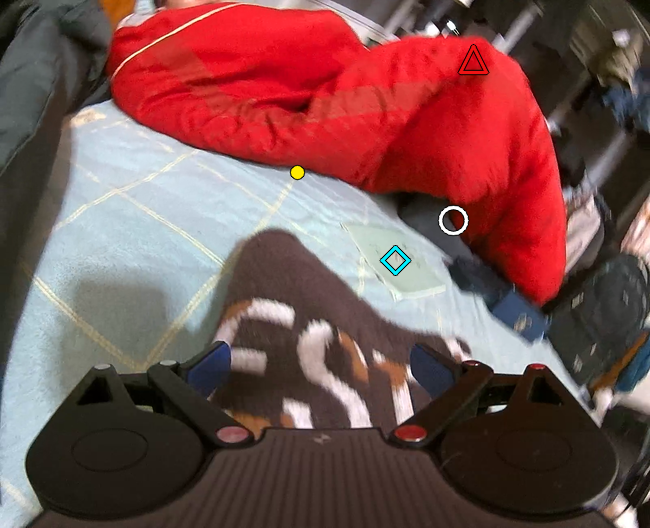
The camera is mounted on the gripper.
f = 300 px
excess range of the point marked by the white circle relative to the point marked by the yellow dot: 0.135 m
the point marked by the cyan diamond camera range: 0.504 m
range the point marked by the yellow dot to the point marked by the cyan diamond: 0.237 m
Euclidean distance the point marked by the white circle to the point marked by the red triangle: 0.383 m
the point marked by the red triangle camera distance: 0.430 m
